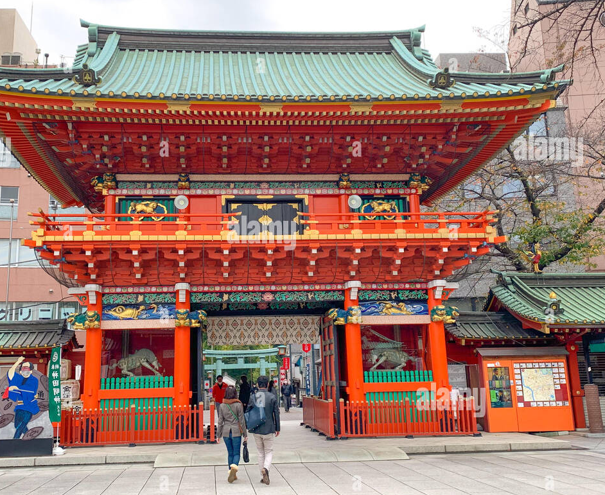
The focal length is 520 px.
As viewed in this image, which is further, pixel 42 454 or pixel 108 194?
pixel 108 194

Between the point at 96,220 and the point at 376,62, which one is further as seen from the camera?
the point at 376,62

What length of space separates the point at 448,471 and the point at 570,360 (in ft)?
27.8

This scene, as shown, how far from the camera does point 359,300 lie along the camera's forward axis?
1520 centimetres

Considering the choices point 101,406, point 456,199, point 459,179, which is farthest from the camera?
point 456,199

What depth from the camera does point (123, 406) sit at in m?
13.3

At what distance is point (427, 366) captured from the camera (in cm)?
1549

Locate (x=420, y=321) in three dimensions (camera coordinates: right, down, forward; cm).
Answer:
(339, 217, 1525)

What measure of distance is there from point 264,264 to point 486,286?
21.2m

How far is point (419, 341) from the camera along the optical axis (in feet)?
55.0

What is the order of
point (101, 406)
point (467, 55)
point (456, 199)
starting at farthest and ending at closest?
point (467, 55), point (456, 199), point (101, 406)

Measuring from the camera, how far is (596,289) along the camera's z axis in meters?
18.1

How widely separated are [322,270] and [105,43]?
11.6 meters

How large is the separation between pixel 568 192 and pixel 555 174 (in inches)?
162

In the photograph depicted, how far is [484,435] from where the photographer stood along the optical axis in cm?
1452

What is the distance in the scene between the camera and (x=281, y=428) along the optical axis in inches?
780

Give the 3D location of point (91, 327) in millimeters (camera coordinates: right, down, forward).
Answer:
(-5754, 2187, 13606)

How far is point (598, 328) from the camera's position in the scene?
16386mm

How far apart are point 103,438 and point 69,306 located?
1919 centimetres

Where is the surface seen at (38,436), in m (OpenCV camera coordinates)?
(-6.27, 4.49, 11.70)

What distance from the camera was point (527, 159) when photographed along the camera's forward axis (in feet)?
81.2

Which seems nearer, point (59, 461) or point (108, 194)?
point (59, 461)

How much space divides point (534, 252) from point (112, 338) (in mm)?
16528
